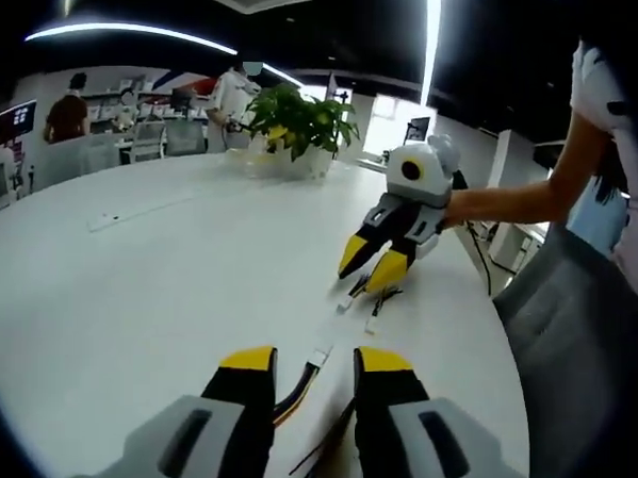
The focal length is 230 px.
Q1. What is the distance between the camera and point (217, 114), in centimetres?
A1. 119.9

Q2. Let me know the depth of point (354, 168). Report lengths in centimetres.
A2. 152.6

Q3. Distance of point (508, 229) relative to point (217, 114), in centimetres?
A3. 401.6

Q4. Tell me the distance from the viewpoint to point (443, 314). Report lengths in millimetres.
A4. 221

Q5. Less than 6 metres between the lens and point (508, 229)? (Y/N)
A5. Y

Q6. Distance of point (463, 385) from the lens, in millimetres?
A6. 130

